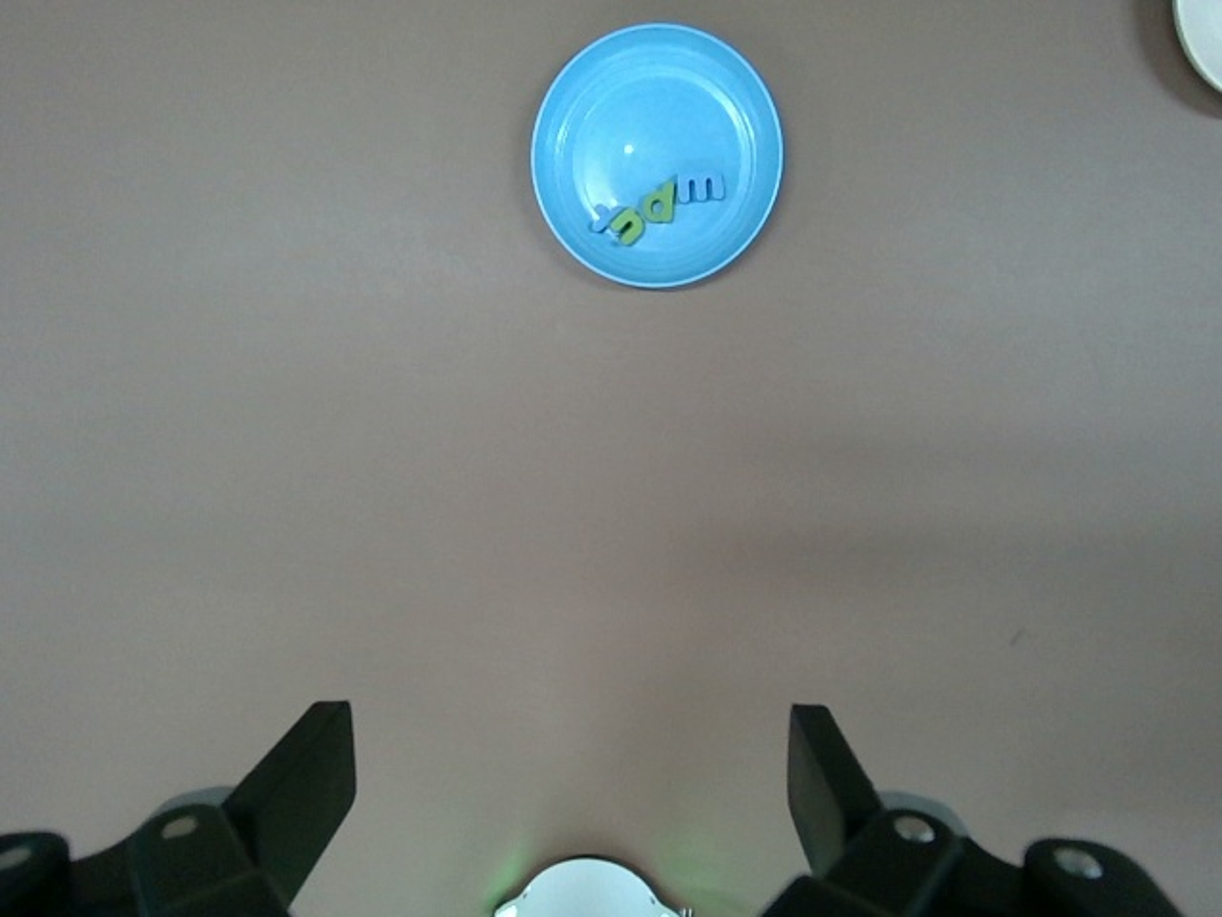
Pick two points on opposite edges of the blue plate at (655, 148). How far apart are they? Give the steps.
Real span ≈ 19.9 cm
Edges: (531, 155), (781, 155)
Apparent span = 781 - 531 = 250 px
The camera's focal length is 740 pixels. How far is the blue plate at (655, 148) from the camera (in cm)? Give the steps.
Depth = focal length * real span / apparent span = 740 * 19.9 / 250 = 58.9 cm
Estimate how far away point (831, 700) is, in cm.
69.0
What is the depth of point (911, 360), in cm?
63.2
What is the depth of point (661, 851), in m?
0.723
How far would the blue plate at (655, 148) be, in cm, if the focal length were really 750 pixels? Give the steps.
Depth = focal length * real span / apparent span = 750 * 19.9 / 250 = 59.7 cm
